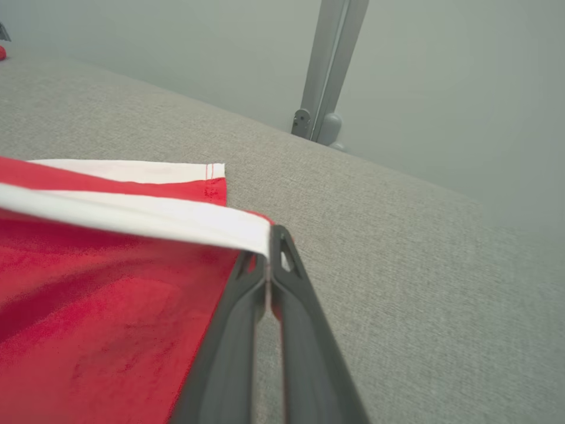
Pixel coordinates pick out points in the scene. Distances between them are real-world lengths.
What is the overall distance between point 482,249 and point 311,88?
1.472ft

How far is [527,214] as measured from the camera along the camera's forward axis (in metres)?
0.612

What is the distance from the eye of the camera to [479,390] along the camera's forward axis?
190mm

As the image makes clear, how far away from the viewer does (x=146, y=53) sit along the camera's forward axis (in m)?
0.674

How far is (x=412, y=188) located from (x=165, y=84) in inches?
25.76

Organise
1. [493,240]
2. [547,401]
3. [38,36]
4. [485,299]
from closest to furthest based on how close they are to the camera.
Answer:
[547,401] < [485,299] < [493,240] < [38,36]

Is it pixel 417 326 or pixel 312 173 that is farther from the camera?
pixel 312 173

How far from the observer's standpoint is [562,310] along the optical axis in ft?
0.811

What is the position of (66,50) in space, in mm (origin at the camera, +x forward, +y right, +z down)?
(745, -604, -454)

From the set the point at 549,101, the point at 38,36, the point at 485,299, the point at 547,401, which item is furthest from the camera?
the point at 38,36

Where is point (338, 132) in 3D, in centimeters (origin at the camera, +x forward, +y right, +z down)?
(65.2, 12.3, -17.4)

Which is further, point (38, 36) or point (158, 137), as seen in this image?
point (38, 36)

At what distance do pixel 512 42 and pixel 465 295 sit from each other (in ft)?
1.410

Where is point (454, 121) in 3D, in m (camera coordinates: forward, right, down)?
(0.550, 0.311, -0.164)

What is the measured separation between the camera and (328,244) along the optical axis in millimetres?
240

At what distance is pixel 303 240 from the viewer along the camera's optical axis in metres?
0.238

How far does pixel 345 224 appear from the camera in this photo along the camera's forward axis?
25.9 centimetres

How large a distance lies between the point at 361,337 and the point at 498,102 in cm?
50.9

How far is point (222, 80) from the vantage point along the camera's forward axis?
2.138ft

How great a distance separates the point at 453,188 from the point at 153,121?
59.9 centimetres

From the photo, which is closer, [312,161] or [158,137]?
[158,137]

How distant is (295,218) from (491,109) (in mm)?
468

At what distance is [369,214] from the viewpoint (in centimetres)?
27.5
